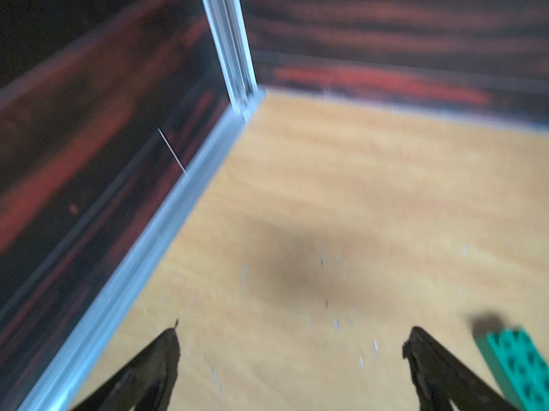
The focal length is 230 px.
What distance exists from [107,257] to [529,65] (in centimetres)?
58.1

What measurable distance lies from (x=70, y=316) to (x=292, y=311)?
263 millimetres

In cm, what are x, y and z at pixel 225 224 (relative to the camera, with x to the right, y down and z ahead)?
(-5.9, 2.2, 28.8)

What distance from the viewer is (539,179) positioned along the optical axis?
0.26 m

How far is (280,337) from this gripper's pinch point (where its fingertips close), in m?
0.14

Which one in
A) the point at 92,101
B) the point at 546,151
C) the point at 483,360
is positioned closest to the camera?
the point at 483,360

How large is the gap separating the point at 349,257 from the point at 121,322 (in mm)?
247

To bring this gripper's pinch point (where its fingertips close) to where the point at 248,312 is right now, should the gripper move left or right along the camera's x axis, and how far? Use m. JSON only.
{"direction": "left", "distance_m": 0.031}

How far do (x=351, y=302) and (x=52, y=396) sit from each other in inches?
12.44

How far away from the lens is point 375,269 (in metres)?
0.23

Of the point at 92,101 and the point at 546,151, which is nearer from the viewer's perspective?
the point at 92,101

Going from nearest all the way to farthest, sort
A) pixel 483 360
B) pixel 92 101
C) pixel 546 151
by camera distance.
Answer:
1. pixel 483 360
2. pixel 92 101
3. pixel 546 151

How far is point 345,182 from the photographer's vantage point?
298mm

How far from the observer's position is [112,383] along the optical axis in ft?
0.22

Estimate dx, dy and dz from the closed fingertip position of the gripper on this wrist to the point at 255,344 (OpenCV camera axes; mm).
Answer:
(-22, 70, 120)

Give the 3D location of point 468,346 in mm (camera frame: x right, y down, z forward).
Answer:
(169, 115, 190)

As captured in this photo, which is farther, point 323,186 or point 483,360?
point 323,186

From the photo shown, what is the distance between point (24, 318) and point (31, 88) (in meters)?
0.21

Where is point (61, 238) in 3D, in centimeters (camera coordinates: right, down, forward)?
(-22.4, 3.3, 25.4)

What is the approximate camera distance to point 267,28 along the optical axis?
14.60 inches

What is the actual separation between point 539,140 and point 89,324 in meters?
0.62

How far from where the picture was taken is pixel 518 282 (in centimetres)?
21.0

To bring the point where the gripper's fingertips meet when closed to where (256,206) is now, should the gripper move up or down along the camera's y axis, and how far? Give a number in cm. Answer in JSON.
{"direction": "up", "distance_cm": 4.9}

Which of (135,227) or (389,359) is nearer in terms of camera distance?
(389,359)

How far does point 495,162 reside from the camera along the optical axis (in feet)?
0.93

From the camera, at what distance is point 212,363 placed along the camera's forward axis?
21.1 cm

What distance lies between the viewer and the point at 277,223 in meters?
0.28
